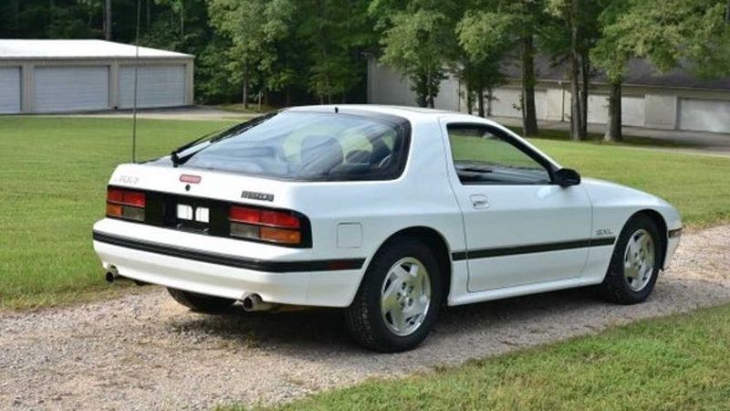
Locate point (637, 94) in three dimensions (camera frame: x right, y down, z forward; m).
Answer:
(16.24, -6.61, 67.56)

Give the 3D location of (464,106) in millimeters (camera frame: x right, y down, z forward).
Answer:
(6384, -6384, 73062)

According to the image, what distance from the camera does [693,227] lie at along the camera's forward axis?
14.0 meters

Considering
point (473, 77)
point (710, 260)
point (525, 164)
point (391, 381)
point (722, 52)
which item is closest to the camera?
point (391, 381)

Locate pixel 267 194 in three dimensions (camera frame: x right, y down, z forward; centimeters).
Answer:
(-56, -7, 653)

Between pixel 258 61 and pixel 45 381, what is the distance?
212 ft

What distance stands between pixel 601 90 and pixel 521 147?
62136mm

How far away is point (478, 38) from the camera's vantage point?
1965 inches

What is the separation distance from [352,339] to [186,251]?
116 cm

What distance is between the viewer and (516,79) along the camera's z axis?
70.6 m

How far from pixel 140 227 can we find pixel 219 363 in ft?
3.61

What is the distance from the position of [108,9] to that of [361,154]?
70905 mm

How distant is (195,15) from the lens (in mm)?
75875

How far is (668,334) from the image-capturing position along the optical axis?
24.7 ft

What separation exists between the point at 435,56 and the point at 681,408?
4939 cm

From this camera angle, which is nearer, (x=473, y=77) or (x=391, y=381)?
(x=391, y=381)

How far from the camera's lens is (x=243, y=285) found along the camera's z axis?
649 centimetres

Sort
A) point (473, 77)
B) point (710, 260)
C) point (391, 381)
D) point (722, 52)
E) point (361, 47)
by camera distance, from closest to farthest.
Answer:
point (391, 381)
point (710, 260)
point (722, 52)
point (473, 77)
point (361, 47)

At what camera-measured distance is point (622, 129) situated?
65.5 meters

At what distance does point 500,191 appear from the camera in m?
7.76

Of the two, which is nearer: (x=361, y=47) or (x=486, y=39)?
(x=486, y=39)

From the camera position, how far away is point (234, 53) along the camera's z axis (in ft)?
225
